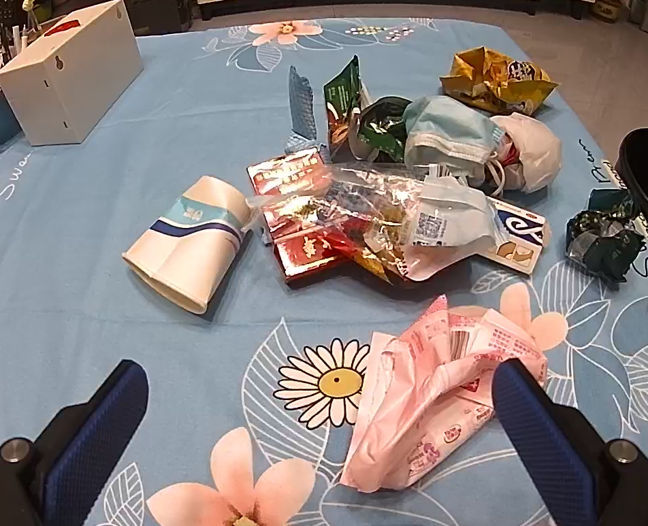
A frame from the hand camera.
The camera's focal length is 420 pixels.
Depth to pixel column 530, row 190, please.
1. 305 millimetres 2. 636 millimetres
1
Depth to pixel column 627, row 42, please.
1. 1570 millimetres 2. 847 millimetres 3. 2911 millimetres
1
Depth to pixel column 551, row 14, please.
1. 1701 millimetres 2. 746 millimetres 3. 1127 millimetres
1
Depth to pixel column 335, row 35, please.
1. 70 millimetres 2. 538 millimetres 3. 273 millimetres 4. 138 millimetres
2
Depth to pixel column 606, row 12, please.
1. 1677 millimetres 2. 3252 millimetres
1
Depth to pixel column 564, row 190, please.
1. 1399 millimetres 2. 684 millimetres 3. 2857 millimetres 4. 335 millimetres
4
